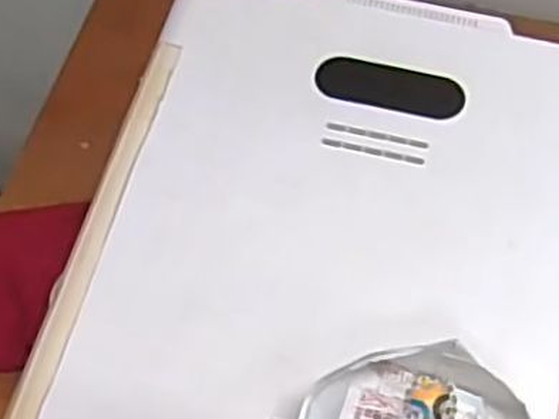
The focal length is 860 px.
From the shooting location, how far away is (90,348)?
2.035 ft

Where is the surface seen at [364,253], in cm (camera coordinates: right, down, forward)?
(6.5, 3.4, 64.7)

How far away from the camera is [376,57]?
0.725 metres

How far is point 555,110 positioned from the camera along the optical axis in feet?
2.239

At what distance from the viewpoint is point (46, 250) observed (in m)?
0.829

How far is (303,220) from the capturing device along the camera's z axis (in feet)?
2.178

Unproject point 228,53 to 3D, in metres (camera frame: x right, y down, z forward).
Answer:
(-0.040, -0.126, 0.727)

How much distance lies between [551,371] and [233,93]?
13.10 inches

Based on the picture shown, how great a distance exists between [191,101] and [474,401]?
32.8 centimetres

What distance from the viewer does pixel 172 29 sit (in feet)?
2.510

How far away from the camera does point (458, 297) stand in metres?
0.617

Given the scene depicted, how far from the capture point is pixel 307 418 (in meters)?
0.529

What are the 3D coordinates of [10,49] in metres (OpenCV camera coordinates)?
(-0.542, -0.322, 1.864)

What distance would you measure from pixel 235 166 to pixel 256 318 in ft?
0.420

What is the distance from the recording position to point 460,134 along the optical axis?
0.680m

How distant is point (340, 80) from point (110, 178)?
0.200m
